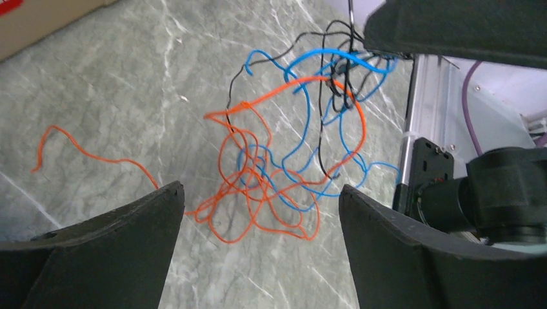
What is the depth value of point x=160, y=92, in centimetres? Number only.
28.2
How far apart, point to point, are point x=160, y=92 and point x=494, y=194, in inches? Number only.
13.2
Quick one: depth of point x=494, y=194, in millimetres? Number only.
255
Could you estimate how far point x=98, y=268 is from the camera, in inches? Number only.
3.0
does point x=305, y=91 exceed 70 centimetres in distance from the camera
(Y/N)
N
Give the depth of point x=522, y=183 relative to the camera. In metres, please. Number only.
0.243
